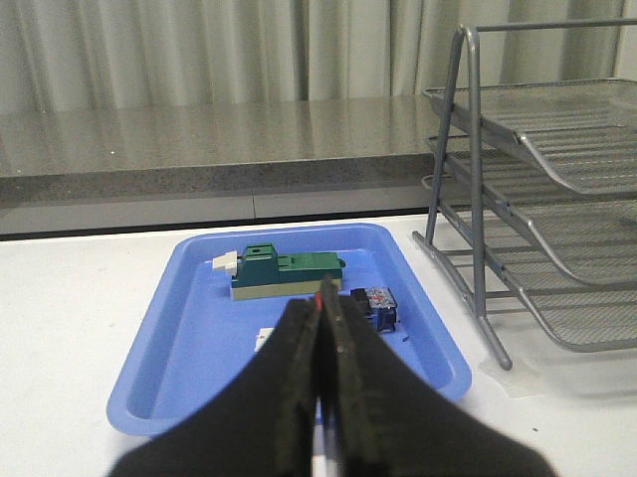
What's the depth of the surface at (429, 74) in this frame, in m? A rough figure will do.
Approximately 1.32 meters.
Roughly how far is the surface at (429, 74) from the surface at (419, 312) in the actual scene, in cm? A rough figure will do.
Approximately 102 centimeters.
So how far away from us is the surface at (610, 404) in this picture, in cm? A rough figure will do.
Approximately 37 centimeters.
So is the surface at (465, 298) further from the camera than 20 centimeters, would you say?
Yep.
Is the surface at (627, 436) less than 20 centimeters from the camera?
Nope.
